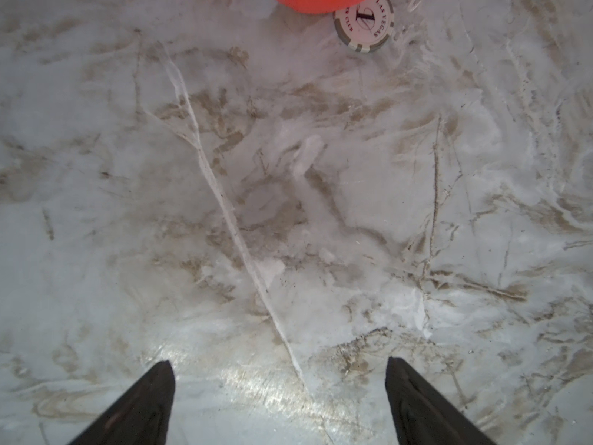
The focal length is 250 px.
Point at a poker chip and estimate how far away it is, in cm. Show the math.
Location: (366, 20)
Edge pixels: (339, 37), (393, 15)
Span in pixels = √((393 - 339)² + (37 - 15)²) = 58 px
Physical span ≈ 3.9 cm
Depth = focal length × physical span / span in pixels = 250 × 3.9 / 58 = 16.8 cm
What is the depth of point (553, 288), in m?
0.186
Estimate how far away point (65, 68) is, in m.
0.146
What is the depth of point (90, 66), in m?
0.148
